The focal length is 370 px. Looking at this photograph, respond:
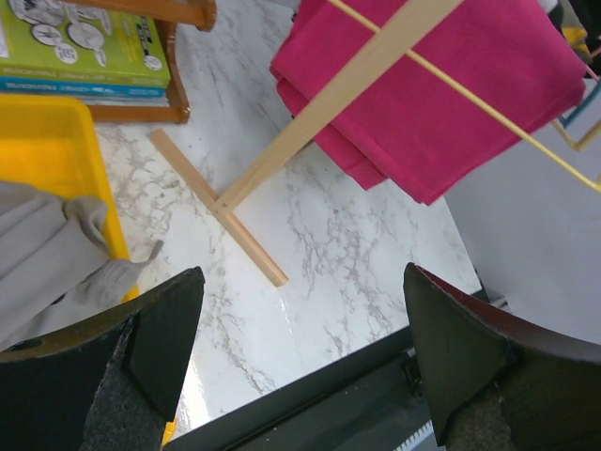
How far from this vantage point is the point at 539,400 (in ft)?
0.202

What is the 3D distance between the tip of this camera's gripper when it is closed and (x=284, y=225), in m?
0.433

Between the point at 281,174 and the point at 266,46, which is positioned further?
the point at 266,46

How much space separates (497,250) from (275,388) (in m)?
0.637

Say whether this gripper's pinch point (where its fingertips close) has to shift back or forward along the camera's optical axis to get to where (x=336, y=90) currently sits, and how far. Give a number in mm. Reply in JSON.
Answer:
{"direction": "forward", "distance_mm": 155}

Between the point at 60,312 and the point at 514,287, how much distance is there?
0.880 meters

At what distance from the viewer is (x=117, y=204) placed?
449 millimetres

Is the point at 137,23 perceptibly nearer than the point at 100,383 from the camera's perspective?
No

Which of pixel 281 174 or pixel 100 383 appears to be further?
pixel 281 174

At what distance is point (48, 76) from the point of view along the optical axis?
0.407 m

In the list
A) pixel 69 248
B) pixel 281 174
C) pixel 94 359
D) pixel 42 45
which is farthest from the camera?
pixel 281 174

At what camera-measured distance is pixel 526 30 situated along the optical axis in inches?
12.45

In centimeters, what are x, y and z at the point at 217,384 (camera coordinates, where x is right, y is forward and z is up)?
(-10.7, 44.2, -19.1)

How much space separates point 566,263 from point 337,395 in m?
0.572

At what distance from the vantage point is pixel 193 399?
0.421 meters

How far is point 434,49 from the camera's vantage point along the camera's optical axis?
349mm

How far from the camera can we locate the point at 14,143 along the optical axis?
40.6 centimetres

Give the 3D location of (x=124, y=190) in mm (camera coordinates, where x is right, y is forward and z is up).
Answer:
(-228, 460, 46)

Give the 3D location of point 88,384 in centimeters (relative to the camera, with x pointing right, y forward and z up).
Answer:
(-4.2, 7.1, -3.1)

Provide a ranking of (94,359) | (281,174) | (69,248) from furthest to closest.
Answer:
(281,174) > (69,248) > (94,359)

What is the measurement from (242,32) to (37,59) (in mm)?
386

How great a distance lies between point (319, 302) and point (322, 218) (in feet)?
0.477

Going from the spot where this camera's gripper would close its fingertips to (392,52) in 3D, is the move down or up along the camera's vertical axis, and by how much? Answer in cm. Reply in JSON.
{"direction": "up", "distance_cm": 14.3}

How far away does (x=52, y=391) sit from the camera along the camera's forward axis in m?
0.061

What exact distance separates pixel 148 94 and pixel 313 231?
31.4 cm

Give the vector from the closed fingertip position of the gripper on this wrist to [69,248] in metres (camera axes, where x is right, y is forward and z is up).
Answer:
(-0.208, 0.175, -0.001)

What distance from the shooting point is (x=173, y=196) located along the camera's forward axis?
49.4 cm
